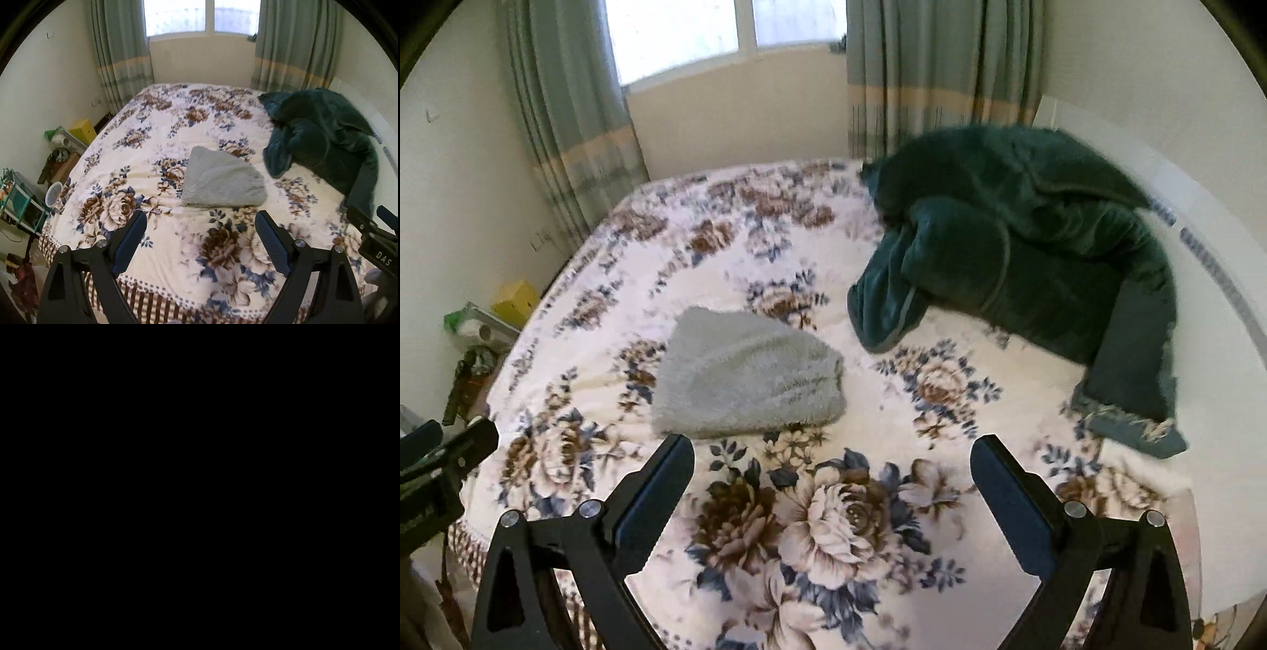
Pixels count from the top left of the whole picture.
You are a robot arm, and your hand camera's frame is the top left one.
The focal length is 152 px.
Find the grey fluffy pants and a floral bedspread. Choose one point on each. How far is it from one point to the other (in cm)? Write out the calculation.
Grey fluffy pants: pixel (221, 183), depth ~ 55.2 cm
Floral bedspread: pixel (174, 252), depth ~ 44.5 cm
Gap across the image ~ 27.5 cm
Depth gap = 55.2 - 44.5 = 10.7 cm
Distance = sqrt(gap across the image**2 + depth gap**2) = sqrt(27.5**2 + 10.7**2) = 29.5 cm
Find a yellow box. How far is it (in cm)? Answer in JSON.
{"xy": [83, 131], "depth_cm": 133.0}
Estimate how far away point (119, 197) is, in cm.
57.9
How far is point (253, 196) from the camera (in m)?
0.53
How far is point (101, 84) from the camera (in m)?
1.71
